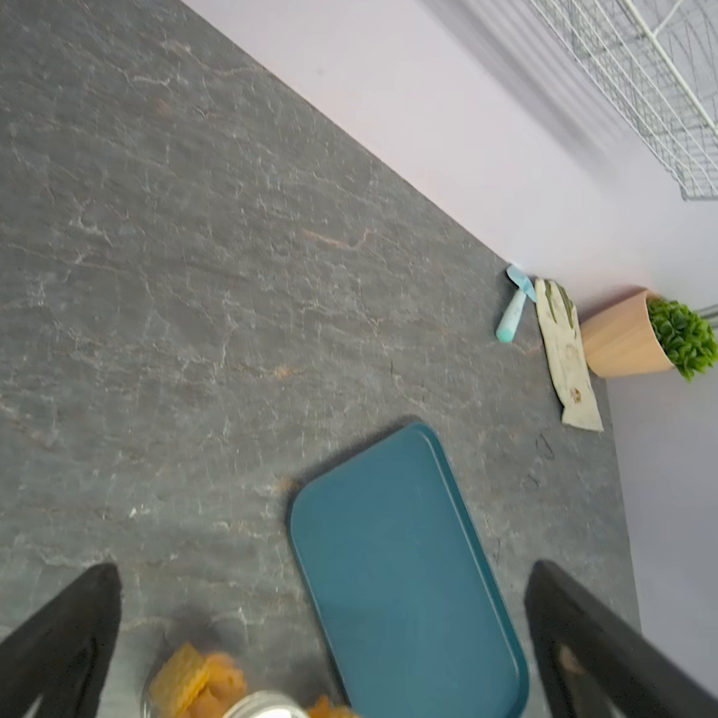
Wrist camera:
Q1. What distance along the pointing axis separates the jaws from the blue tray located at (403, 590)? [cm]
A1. 19.9 cm

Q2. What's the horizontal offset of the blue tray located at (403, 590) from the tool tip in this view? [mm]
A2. 89 mm right

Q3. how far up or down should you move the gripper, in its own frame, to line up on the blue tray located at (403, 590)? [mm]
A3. 285 mm down

